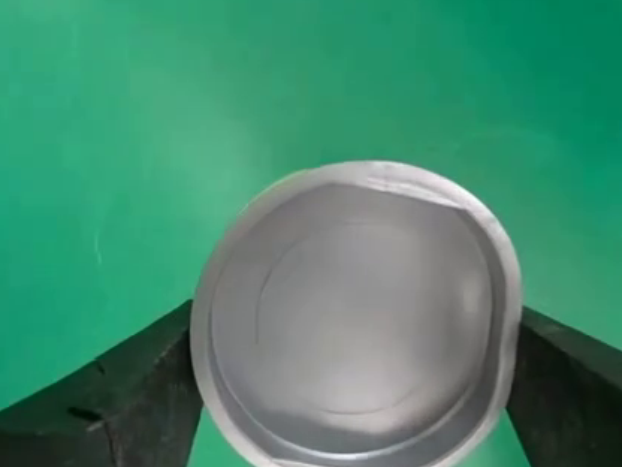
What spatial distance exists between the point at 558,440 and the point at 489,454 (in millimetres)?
235

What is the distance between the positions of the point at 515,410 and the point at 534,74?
228 millimetres

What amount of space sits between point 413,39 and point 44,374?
0.292m

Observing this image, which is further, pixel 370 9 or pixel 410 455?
pixel 370 9

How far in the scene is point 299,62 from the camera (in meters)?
0.275

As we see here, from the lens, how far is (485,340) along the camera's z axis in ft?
0.342

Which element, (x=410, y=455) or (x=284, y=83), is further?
(x=284, y=83)

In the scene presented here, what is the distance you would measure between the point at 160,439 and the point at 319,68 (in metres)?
0.236

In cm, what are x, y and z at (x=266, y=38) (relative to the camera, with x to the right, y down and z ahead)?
(-2.5, -10.9, 27.5)

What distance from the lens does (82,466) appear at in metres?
0.055

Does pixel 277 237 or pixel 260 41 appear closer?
pixel 277 237

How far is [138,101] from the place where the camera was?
28.1 cm

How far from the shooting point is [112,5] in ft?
0.913

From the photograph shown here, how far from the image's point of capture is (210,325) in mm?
96

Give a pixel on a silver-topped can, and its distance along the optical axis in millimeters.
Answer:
(352,328), 105 millimeters

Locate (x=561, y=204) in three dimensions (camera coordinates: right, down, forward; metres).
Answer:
(0.141, -0.016, 0.273)

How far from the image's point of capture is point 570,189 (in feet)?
0.893

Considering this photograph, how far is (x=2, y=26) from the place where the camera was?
0.283m
